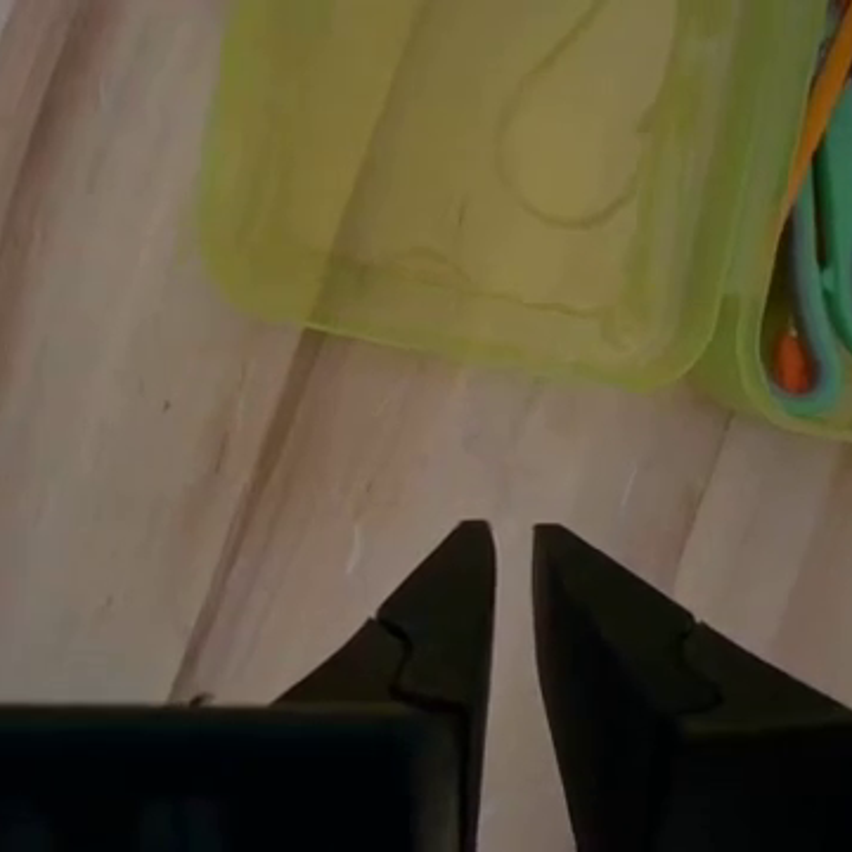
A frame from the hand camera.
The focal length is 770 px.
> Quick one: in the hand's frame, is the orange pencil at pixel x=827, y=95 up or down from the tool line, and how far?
Roughly 7.3 cm up.
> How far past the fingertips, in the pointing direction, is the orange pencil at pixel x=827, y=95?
Estimated 14.6 cm.
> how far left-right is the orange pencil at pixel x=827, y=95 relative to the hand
Something like 9.9 cm right.
